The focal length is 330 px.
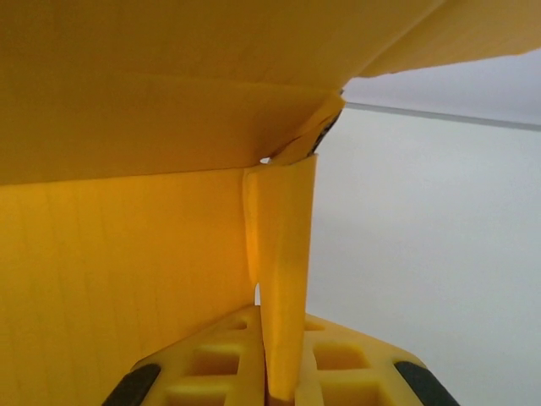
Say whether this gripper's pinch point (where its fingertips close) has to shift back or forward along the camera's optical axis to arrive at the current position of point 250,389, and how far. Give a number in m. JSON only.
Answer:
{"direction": "back", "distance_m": 0.037}

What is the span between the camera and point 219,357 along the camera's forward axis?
7.2cm

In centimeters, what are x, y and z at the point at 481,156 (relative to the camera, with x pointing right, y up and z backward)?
(25.7, 5.7, -40.3)

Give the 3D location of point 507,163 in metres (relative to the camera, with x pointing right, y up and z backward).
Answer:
(0.281, 0.046, -0.391)

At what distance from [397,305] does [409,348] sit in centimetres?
3.6

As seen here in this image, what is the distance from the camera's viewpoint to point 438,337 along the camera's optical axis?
0.27 meters

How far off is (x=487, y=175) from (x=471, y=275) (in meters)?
0.14

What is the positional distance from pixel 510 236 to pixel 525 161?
0.403ft

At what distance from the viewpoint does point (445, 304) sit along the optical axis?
0.29 metres

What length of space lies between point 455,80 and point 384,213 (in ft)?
0.70

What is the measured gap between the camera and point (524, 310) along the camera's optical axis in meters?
0.28

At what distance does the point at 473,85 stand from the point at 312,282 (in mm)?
334

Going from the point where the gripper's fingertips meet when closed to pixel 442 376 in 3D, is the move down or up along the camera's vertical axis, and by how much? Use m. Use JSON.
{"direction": "down", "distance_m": 0.098}

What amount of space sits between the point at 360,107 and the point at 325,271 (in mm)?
277

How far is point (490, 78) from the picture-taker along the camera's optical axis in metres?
0.41

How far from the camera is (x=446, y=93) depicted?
439mm

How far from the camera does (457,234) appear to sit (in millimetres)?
332

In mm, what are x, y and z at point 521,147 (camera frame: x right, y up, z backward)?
(311, 68, -407)

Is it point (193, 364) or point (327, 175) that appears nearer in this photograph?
point (193, 364)

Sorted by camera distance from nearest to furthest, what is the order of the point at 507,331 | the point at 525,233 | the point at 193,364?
the point at 193,364, the point at 507,331, the point at 525,233

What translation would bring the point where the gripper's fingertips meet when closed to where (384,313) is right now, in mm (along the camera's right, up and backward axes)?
(97, -61, -193)

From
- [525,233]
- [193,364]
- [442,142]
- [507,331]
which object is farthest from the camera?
[442,142]

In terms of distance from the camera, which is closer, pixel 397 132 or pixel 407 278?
pixel 407 278

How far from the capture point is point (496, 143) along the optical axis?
0.41 m

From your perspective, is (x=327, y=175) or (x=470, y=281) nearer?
(x=470, y=281)

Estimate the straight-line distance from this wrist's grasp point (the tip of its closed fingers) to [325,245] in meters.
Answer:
0.25

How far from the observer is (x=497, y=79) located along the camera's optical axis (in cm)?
40.5
